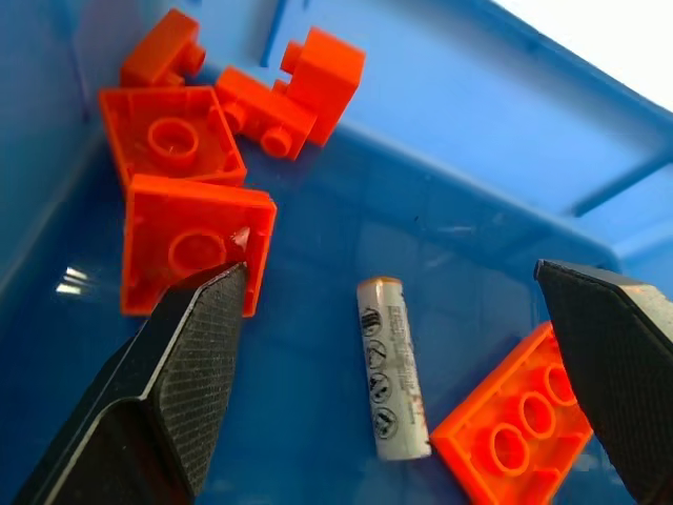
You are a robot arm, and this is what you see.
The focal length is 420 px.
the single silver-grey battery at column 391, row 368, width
0.015 m
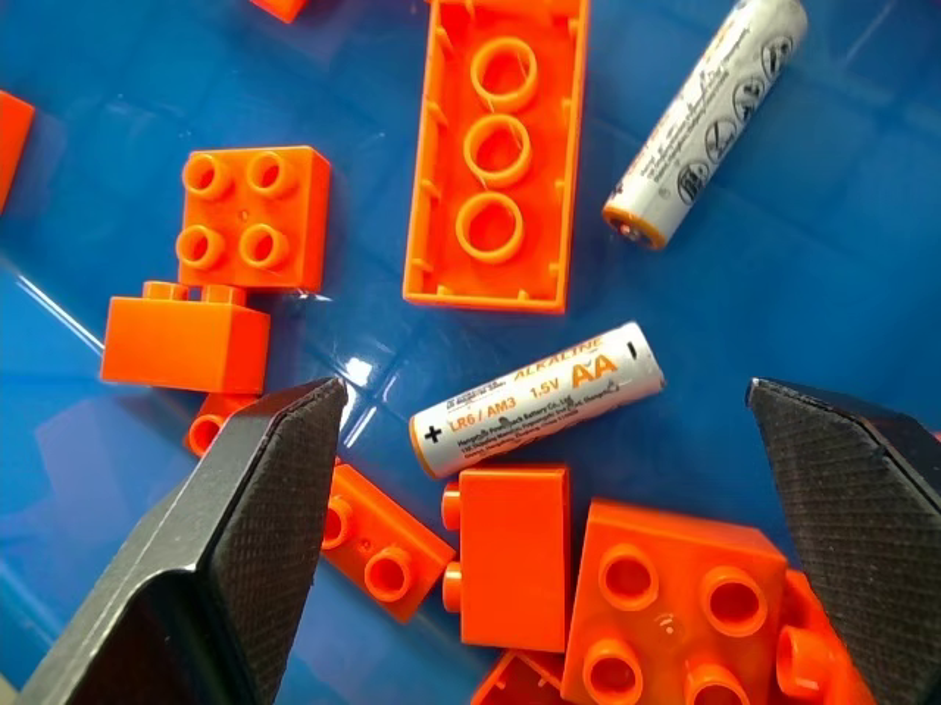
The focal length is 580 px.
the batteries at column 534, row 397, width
0.014 m
